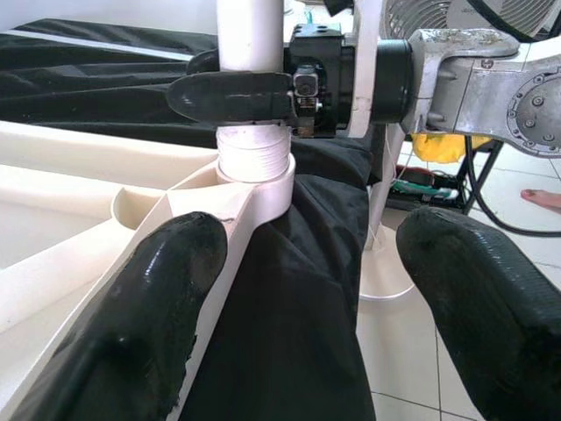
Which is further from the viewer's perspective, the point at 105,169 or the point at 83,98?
the point at 83,98

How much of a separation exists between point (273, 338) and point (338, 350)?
33 mm

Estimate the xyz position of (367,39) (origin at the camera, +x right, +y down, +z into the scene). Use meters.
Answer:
(0.038, -0.086, 0.168)

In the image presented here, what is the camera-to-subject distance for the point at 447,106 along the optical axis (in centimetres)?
19.1

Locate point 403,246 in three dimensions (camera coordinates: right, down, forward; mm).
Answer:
(32, 9, 100)

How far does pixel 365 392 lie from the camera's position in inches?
6.33

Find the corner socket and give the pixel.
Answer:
(273,198)

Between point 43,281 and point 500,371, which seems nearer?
point 500,371

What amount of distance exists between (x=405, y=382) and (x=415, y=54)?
798mm

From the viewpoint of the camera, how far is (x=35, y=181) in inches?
8.09

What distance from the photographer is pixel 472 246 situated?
0.071 meters

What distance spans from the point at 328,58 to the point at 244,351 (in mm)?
153

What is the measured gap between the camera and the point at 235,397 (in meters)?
0.151

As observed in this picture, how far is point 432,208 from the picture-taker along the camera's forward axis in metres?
0.092

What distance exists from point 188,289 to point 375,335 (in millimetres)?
861

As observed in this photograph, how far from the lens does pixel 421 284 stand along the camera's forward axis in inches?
3.55

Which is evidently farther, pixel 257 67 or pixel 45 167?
pixel 45 167

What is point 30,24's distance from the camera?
508mm
